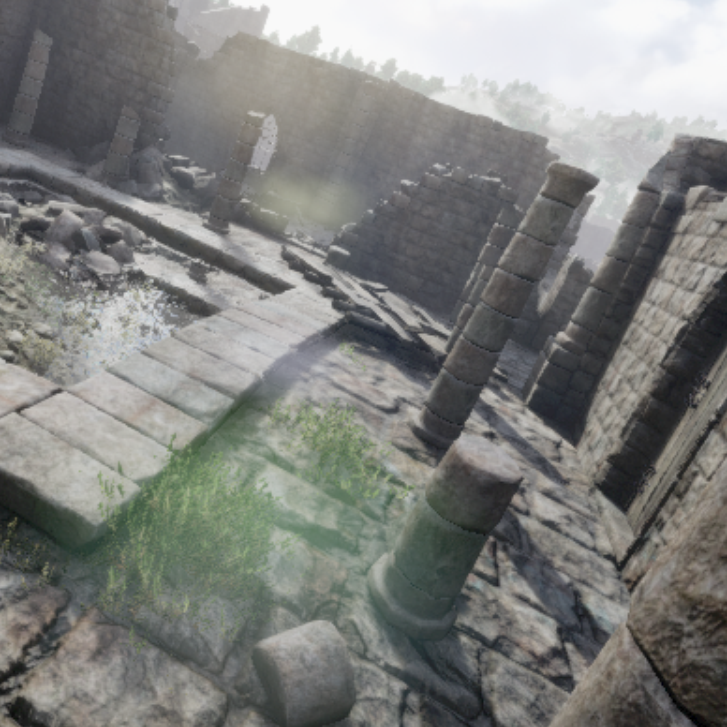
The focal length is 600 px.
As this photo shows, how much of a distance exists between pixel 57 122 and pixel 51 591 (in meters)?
19.3

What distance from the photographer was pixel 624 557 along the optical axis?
760cm

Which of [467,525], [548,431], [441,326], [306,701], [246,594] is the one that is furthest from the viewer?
[441,326]

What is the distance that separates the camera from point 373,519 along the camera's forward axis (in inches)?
248

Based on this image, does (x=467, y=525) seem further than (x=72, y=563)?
Yes

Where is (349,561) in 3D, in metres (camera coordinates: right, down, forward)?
(-0.17, 1.67, 5.58)

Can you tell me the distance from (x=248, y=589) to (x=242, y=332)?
4.20 metres

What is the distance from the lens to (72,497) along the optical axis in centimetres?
420

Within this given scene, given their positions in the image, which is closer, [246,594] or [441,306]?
[246,594]

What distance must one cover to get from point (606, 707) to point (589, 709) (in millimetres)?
46

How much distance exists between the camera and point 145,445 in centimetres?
510

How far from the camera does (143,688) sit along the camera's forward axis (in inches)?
145

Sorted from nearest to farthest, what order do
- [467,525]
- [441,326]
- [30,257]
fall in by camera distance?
1. [467,525]
2. [30,257]
3. [441,326]

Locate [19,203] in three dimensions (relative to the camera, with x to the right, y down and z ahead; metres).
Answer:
(-6.92, -3.21, 10.98)

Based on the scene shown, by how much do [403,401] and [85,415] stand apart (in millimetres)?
5281

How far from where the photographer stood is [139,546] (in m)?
3.88

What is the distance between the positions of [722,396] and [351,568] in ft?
16.9

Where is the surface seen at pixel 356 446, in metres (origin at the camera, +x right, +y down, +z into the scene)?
(-0.12, 0.90, 7.19)

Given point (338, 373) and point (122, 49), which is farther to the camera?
point (122, 49)

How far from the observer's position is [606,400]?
35.4 feet

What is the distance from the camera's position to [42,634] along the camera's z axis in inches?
143

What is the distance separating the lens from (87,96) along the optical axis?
17979 millimetres

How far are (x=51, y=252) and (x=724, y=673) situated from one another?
10564mm
